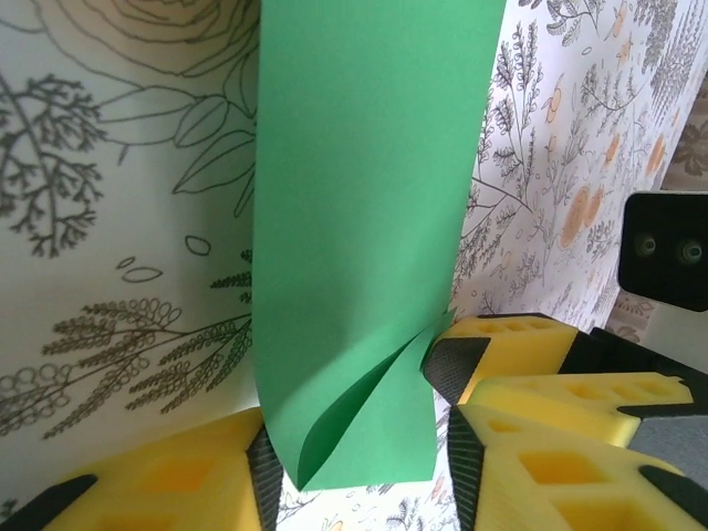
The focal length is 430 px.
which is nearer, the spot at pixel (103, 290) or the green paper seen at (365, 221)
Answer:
The spot at pixel (103, 290).
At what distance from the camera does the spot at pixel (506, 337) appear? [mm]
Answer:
~158 mm.
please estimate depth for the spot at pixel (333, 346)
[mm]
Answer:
~101 mm.
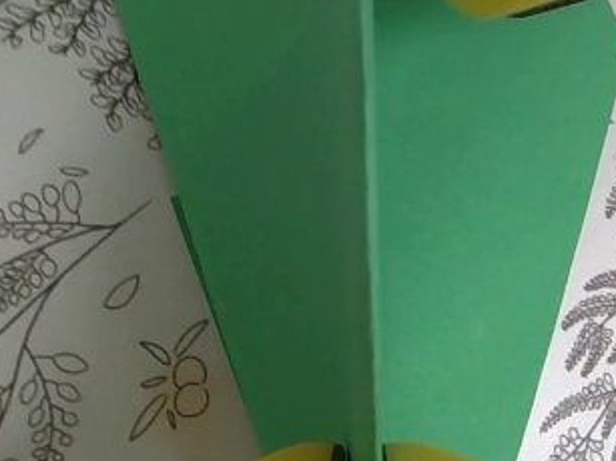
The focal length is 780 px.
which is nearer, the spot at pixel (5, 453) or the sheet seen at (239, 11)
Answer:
The spot at pixel (5, 453).
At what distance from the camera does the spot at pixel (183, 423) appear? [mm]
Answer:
~116 mm.
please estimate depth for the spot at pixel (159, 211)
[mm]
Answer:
~124 mm.
